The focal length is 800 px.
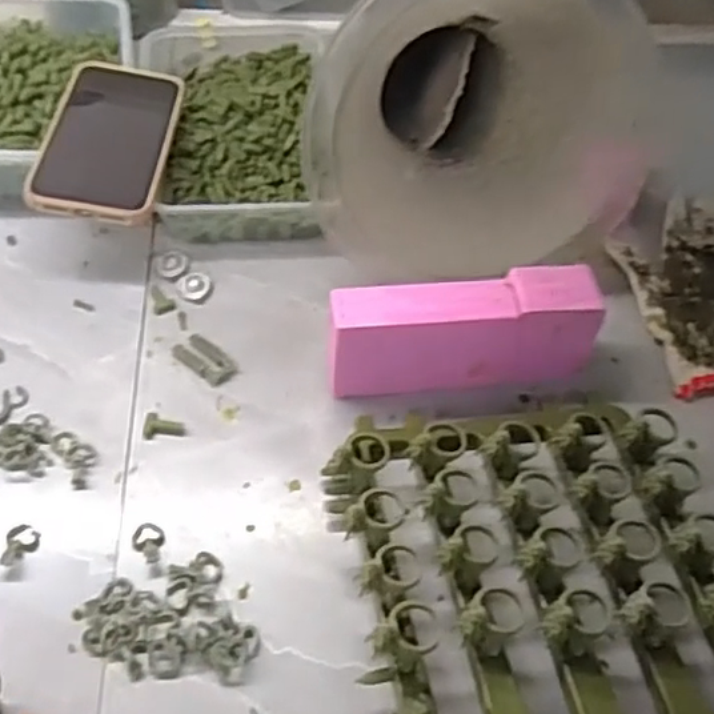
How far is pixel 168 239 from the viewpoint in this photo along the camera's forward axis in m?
0.58

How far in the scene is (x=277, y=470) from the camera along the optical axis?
1.545 feet

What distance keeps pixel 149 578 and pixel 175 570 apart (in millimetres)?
15

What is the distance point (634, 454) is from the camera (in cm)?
47.0

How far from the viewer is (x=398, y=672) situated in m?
0.38

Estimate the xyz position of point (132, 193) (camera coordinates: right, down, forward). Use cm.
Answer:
(-14.5, -10.5, 51.8)

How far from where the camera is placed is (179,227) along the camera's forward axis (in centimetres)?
56.9

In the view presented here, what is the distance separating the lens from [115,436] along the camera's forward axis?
18.78 inches

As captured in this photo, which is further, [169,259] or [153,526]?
[169,259]

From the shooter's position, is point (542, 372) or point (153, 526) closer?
point (153, 526)

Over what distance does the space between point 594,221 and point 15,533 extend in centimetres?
40.2

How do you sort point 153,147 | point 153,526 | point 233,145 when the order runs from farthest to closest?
point 233,145 → point 153,147 → point 153,526

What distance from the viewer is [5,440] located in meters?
0.46

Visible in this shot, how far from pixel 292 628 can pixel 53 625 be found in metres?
0.12

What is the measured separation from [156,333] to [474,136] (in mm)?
284

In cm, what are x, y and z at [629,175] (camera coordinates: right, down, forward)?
(17.5, -11.7, 51.6)

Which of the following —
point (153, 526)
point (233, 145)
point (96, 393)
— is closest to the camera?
point (153, 526)

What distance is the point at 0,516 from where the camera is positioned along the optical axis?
0.44m

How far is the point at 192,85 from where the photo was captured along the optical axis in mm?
653

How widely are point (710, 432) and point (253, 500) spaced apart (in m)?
0.29

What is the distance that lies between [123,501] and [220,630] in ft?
0.32

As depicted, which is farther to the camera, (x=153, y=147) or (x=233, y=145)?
(x=233, y=145)

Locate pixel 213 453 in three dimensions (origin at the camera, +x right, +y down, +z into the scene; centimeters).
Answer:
(-8.5, 5.7, 47.5)
